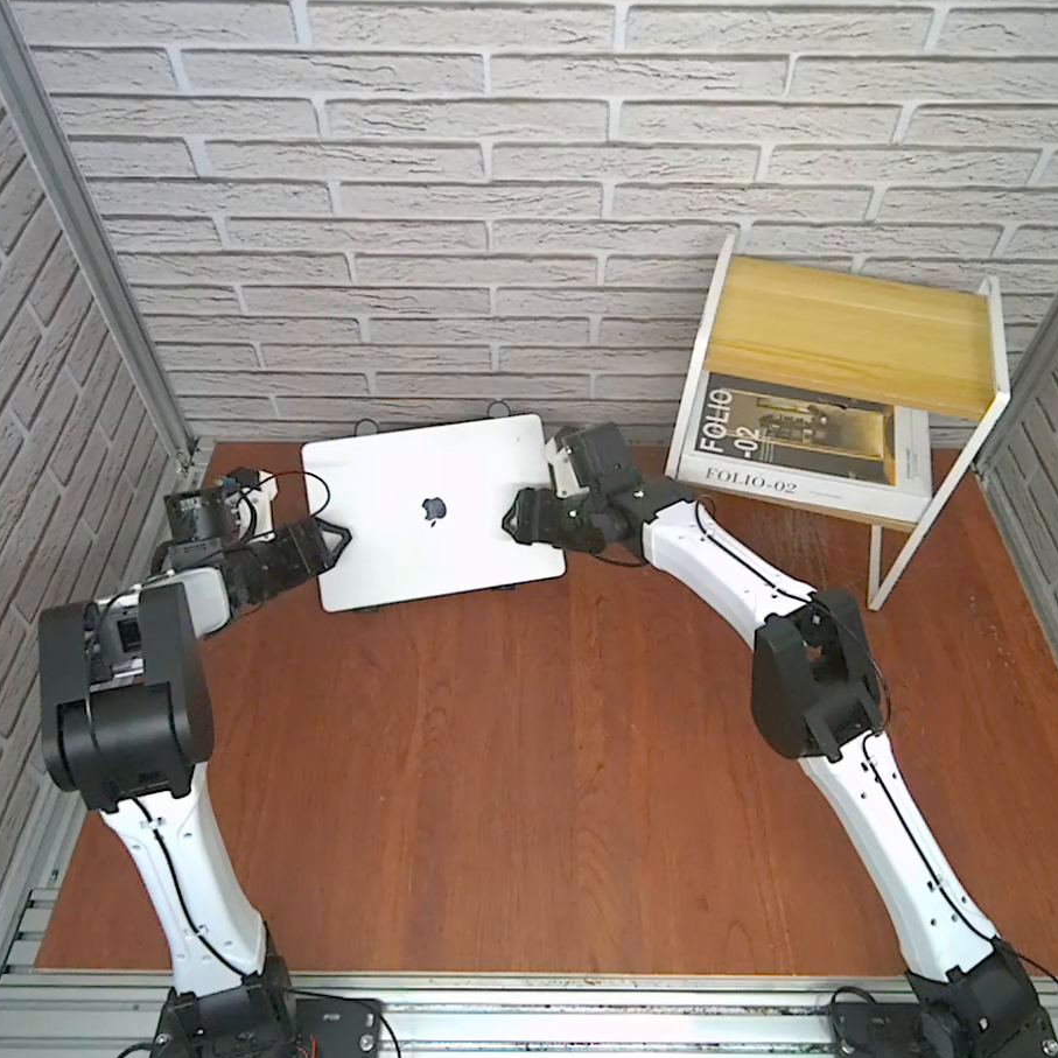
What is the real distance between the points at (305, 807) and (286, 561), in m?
0.265
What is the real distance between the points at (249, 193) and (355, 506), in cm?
38.1
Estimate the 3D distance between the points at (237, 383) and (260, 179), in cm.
31.9
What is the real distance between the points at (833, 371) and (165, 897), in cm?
73.5
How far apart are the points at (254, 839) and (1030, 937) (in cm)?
77.9
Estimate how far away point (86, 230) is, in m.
0.974
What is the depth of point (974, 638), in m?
1.036
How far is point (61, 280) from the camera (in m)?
0.963
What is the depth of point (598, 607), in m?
1.062
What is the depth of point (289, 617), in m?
1.030
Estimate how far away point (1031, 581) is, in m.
1.150
